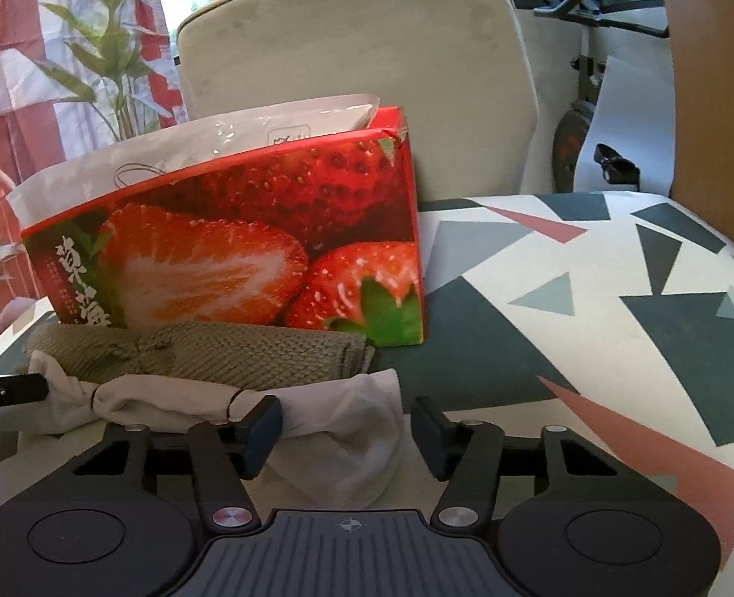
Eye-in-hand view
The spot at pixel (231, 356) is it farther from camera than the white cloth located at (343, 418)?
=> yes
